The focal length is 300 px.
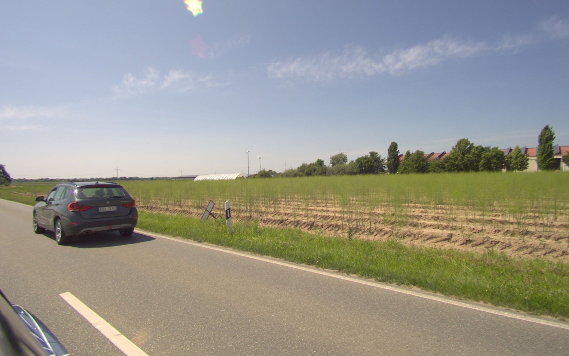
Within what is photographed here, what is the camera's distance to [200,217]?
12987mm

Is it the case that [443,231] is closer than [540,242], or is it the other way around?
[540,242]

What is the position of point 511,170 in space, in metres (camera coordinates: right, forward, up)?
(53.93, 72.82, 1.74)

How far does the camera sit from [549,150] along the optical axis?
6791cm

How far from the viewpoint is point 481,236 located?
736 centimetres

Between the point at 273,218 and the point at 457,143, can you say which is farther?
the point at 457,143

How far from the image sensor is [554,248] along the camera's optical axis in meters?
6.45

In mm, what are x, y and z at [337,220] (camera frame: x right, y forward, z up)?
(2148, 12309, -1683)

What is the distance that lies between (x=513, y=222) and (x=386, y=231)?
188 inches

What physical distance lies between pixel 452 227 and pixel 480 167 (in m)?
77.5

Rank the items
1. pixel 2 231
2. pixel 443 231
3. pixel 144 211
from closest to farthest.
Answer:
pixel 144 211
pixel 443 231
pixel 2 231

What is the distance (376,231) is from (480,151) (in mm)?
80605

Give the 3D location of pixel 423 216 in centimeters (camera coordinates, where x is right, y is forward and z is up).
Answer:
(540, 1191, -146)

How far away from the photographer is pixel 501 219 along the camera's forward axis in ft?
33.6

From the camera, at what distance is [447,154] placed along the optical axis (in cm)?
8070

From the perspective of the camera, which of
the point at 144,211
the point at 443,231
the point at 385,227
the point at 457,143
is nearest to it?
the point at 144,211

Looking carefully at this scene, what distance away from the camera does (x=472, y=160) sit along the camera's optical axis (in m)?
75.7

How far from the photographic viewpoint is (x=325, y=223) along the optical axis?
10.4 m

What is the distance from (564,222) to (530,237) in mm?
3677

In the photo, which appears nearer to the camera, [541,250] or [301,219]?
[541,250]

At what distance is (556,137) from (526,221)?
78668 mm

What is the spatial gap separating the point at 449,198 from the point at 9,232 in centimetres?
1536

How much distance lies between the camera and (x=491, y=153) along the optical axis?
72.7 meters
